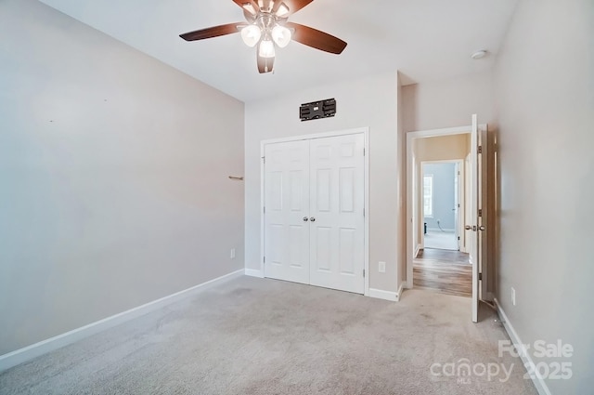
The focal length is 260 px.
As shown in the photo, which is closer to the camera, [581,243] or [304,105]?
[581,243]

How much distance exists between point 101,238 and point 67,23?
1805 mm

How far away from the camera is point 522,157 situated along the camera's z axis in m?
1.95

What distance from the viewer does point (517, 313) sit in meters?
2.05

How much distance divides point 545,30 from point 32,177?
3.58 meters

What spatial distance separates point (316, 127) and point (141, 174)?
2.15 meters

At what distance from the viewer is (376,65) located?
294 cm

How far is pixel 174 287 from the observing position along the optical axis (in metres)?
3.02

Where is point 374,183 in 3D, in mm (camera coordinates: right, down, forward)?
(938, -169, 3182)

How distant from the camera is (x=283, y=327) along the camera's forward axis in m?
2.40

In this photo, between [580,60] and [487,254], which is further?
[487,254]

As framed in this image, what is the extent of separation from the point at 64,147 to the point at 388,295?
3461mm

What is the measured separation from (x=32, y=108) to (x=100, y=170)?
62 centimetres

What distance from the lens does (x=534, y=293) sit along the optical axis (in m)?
1.71

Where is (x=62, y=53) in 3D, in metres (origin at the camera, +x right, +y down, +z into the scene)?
(-1.90, -1.17, 2.13)

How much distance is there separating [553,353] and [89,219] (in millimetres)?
3349

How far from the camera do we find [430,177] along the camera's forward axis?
389 inches

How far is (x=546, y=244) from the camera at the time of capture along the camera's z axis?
153 centimetres

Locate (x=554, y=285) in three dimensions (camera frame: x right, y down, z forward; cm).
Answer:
(139, 47, 142)

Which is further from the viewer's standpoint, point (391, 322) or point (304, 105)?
point (304, 105)

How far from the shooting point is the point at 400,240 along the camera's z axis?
10.7ft

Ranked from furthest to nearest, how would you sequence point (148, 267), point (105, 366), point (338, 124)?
point (338, 124) > point (148, 267) > point (105, 366)

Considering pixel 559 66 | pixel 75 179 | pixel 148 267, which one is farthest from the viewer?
pixel 148 267
